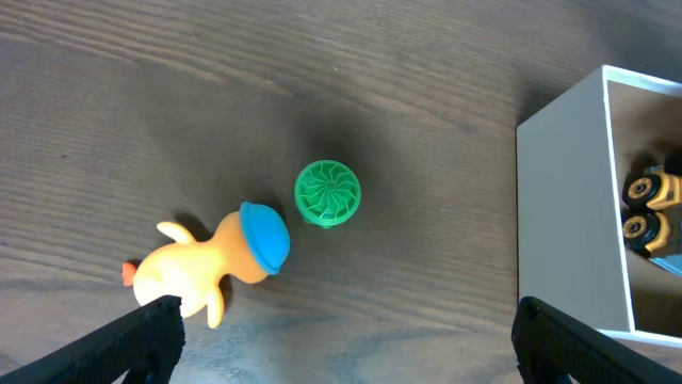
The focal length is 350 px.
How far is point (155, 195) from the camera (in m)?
0.269
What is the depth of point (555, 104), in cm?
29.5
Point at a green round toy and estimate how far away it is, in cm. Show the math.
Pixel: (327, 195)
Opposite edges: (297, 207), (356, 178)
Size in the image = sqrt((356 - 297)^2 + (207 - 178)^2) = 66 px
True size: about 5.1 cm
Depth = focal length * true size / size in the image = 350 * 5.1 / 66 = 27.0 cm
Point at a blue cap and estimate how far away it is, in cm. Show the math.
Pixel: (263, 227)
Opposite edges: (256, 203), (278, 271)
Size in the image = sqrt((278 - 256)^2 + (271 - 203)^2) = 71 px
True size: about 4.9 cm
Depth = focal length * true size / size in the image = 350 * 4.9 / 71 = 24.2 cm
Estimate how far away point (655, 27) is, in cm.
42.7
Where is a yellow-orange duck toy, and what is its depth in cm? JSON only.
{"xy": [181, 271], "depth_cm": 21.6}
